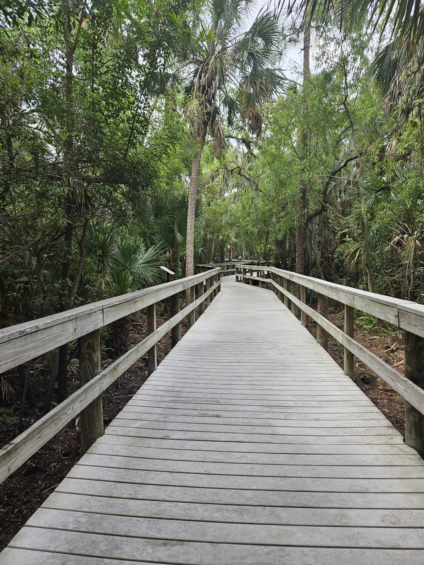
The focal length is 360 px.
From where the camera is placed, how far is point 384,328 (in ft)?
26.6

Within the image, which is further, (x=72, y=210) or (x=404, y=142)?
(x=404, y=142)

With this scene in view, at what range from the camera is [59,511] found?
5.84 ft

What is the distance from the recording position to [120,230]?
4.34m

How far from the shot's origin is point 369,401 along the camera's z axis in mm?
3156

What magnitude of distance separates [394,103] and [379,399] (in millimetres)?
5794

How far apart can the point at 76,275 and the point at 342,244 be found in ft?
32.7

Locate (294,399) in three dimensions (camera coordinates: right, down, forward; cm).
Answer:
(75, 106, 327)

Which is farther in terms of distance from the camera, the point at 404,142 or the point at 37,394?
the point at 404,142

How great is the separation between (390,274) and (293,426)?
7.12m

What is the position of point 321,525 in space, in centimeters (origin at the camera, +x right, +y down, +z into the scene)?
(51, 114, 168)

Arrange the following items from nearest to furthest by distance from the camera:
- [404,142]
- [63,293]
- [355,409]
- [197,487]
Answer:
[197,487] → [355,409] → [63,293] → [404,142]

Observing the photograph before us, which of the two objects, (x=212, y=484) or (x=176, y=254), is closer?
(x=212, y=484)

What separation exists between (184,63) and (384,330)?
8.80m

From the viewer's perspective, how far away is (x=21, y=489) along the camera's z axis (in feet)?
10.2

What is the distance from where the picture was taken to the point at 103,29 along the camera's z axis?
328 centimetres

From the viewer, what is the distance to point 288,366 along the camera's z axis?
14.1ft

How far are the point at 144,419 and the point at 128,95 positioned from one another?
9.66 ft

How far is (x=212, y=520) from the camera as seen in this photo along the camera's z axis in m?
1.72

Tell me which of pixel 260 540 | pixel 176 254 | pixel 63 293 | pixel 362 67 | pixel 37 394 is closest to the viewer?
pixel 260 540

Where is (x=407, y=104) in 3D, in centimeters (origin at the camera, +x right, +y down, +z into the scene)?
(340, -309, 623)

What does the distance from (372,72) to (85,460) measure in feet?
29.7

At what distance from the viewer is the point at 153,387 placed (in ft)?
11.7
